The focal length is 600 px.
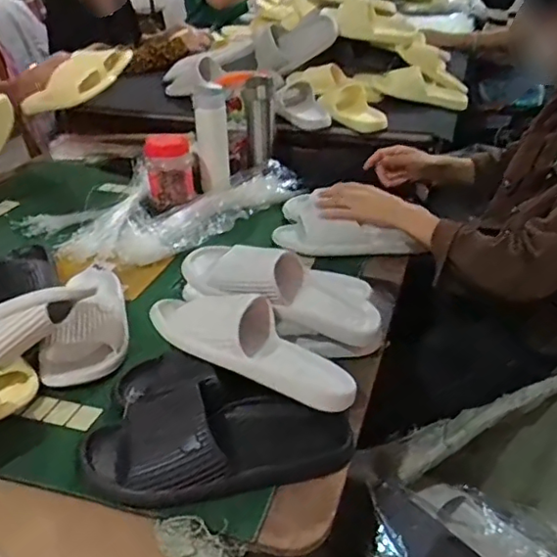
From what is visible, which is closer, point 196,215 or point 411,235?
point 411,235

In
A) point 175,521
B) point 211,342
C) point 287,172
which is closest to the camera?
point 175,521

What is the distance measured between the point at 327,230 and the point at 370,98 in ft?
2.112

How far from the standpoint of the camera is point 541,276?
3.028 feet

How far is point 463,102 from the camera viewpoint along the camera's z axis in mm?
1441

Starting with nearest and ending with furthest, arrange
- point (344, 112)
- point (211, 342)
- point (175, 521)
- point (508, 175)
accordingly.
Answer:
point (175, 521) < point (211, 342) < point (508, 175) < point (344, 112)

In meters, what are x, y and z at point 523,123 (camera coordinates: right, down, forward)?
(0.743, -0.469, 1.815)

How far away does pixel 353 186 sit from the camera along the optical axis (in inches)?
42.38

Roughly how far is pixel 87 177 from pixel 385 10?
98.5 centimetres

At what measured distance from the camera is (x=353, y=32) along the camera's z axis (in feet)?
5.455

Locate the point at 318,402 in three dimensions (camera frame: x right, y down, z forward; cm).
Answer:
(4.4, 13.6, 65.0)

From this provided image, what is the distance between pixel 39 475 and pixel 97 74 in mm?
976

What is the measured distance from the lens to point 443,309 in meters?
1.033

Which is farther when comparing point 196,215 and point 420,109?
point 420,109

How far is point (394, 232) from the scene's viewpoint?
102.6 centimetres

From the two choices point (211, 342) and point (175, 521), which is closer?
point (175, 521)

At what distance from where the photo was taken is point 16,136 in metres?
2.076

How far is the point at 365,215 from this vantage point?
1.039 m

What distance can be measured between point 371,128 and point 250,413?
87.2 centimetres

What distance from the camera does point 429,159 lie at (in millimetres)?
1161

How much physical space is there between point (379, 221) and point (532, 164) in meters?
0.296

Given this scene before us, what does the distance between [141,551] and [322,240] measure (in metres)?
0.665

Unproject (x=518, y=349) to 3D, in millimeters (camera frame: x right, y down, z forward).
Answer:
(408, 122, 1009)
